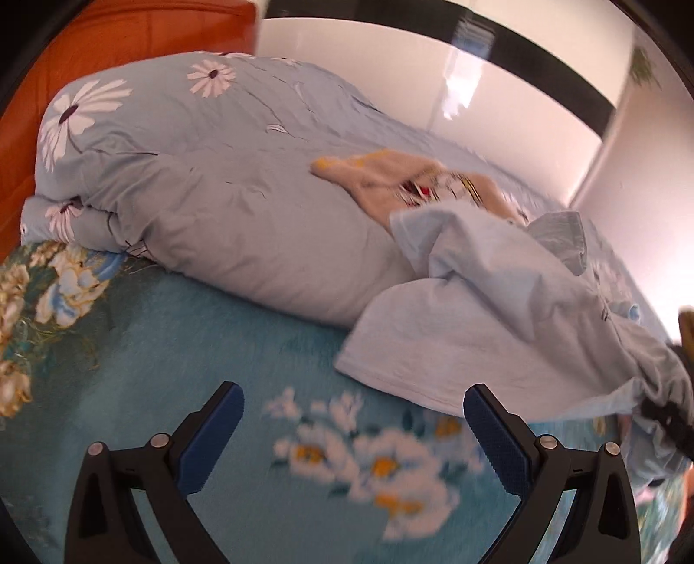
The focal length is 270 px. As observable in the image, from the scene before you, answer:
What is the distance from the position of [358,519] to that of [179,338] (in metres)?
0.234

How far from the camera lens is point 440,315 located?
220 millimetres

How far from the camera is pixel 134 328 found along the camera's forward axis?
0.217 meters

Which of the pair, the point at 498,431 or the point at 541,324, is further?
the point at 541,324

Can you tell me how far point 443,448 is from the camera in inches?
8.38

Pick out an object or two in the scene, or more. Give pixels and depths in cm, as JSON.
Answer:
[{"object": "bulky grey-blue daisy duvet", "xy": [195, 182], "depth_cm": 25.8}, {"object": "bedspread", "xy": [217, 330], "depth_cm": 24.4}]

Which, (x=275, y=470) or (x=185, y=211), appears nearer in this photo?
(x=275, y=470)

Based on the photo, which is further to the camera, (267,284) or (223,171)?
(223,171)

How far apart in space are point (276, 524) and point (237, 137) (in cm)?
65.8

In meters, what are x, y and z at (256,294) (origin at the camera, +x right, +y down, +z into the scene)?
(-0.092, -0.008, 0.253)

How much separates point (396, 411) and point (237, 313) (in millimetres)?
187

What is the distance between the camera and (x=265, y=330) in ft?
0.845

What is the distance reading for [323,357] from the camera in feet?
0.834

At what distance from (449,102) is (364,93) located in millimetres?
443

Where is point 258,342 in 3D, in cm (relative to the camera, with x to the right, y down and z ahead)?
(-8.9, 3.9, 24.8)

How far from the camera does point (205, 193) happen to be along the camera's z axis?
0.256 m

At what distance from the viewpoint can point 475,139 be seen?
3.661 feet

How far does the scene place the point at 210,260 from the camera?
242 millimetres
